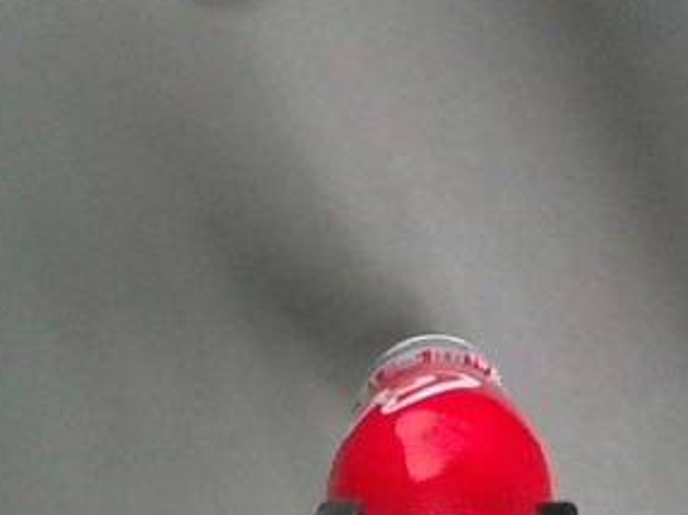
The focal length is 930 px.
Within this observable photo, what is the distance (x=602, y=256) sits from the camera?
1.298 feet

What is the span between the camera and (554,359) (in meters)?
0.40

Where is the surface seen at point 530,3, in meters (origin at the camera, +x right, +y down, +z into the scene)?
(0.081, -0.111, 0.394)

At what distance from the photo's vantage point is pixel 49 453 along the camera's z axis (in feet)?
1.36

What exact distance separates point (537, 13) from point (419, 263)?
12.0 cm

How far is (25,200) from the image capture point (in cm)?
41.2

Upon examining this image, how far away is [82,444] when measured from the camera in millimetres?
413

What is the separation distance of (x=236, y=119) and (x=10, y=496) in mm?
185

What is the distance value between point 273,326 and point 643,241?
0.17 meters

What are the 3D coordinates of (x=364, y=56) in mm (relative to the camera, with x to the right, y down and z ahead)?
(10, -86, 400)

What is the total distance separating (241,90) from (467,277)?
0.411ft

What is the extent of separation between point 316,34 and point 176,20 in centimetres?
5.9

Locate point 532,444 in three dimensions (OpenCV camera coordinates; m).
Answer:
(0.038, 0.037, 0.183)

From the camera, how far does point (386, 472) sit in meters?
0.17

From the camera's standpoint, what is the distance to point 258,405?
408 millimetres

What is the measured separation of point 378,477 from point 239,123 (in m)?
0.26

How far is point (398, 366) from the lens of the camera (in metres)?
0.22

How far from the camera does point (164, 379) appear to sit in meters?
0.41
